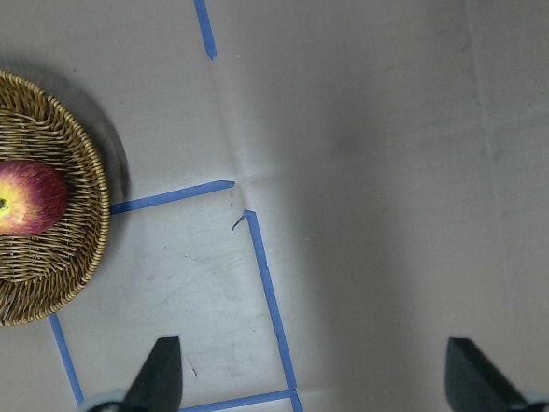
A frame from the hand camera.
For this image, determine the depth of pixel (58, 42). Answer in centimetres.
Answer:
42.1 cm.
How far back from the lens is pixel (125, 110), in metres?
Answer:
0.429 m.
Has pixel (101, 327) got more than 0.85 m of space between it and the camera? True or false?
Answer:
False.
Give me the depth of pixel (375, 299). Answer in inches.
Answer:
17.6 in.
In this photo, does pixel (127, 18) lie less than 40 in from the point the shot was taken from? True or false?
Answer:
True.
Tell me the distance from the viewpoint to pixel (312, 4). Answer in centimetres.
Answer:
40.6 cm.
